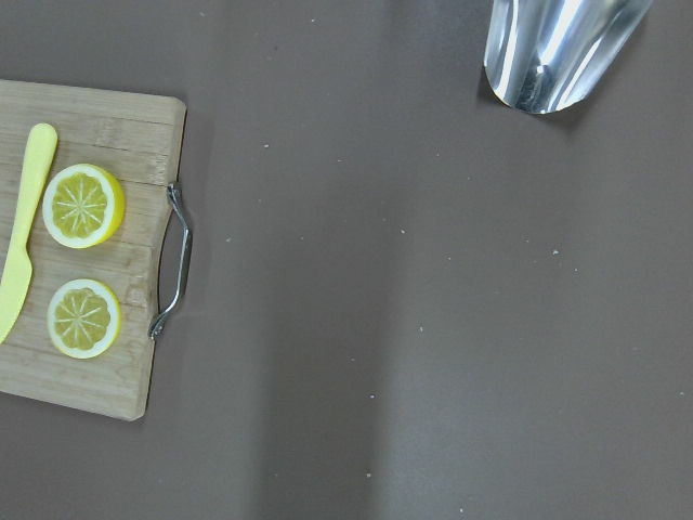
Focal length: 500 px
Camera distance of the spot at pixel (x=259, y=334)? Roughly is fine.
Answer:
0.37 m
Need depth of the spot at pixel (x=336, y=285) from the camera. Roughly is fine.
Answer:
0.37 m
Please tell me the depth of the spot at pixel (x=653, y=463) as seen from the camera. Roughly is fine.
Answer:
0.33 m
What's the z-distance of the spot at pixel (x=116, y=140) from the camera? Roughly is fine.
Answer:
0.37 m
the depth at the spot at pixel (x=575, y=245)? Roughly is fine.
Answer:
0.34 m
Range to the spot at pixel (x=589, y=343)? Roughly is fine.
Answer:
0.34 m
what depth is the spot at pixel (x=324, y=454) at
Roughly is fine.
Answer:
0.37 m
